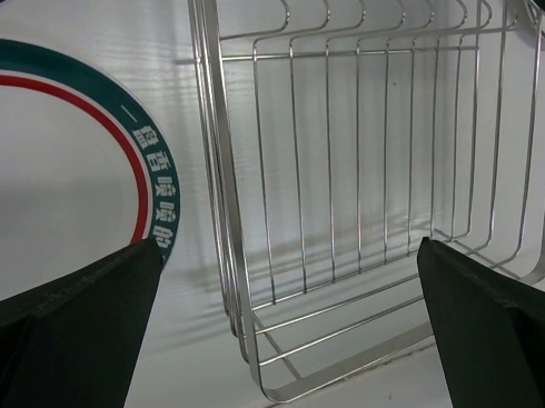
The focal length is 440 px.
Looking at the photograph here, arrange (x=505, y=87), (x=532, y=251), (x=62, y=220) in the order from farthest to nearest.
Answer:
1. (x=532, y=251)
2. (x=505, y=87)
3. (x=62, y=220)

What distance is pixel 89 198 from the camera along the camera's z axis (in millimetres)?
297

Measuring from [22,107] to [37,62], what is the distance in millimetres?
28

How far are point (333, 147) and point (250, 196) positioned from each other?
0.281 ft

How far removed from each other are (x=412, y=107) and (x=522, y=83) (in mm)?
174

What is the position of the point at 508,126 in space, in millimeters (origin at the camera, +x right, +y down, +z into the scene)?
(271, -89, 478)

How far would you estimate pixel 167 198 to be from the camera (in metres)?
0.310

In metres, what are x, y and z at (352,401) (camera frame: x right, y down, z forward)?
(0.084, 0.208, 0.455)

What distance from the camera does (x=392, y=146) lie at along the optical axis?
405mm

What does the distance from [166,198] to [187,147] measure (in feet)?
0.132

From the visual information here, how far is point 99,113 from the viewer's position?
11.21 inches

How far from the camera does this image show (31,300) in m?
0.095

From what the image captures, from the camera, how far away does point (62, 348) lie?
0.094 meters

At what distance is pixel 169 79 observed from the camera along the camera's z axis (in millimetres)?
303

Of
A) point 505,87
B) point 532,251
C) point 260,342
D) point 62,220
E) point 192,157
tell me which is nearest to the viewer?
point 62,220

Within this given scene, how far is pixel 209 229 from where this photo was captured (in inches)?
13.47

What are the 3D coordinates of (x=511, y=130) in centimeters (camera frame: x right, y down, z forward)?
(27.6, -8.5, 48.1)

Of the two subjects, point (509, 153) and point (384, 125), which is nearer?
point (384, 125)

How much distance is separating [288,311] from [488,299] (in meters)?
0.316

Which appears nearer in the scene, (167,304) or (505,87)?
(167,304)

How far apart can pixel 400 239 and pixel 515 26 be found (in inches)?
10.46

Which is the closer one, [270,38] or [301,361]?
[270,38]

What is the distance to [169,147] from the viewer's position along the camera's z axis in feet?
1.027
